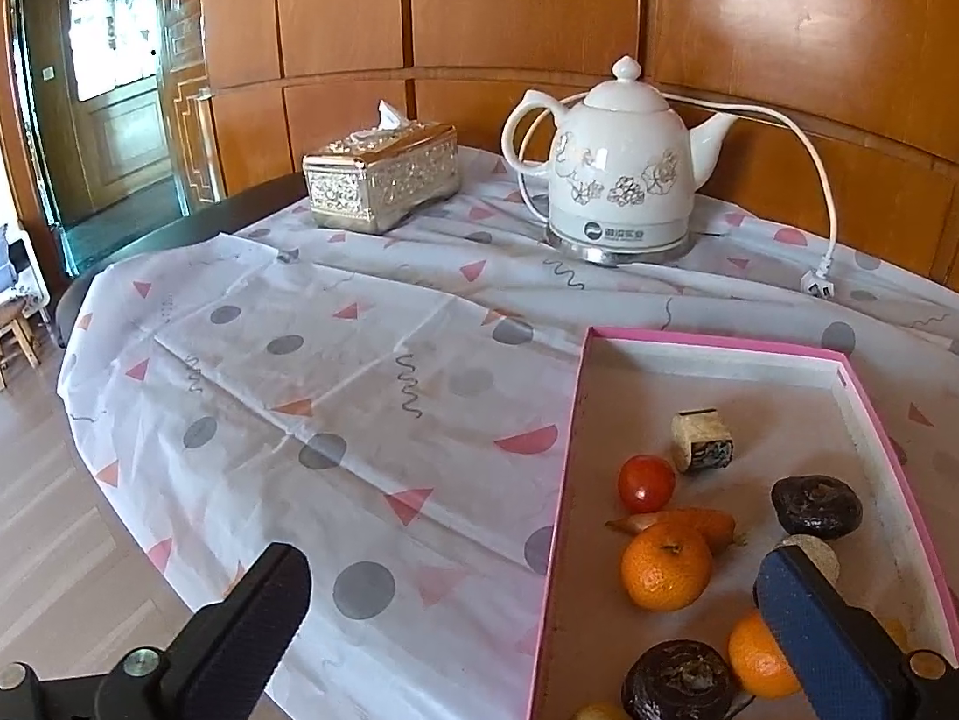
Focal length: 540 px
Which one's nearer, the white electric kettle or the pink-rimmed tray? pink-rimmed tray
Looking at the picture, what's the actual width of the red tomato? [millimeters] 30
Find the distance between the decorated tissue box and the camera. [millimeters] 556
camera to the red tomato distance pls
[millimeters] 259
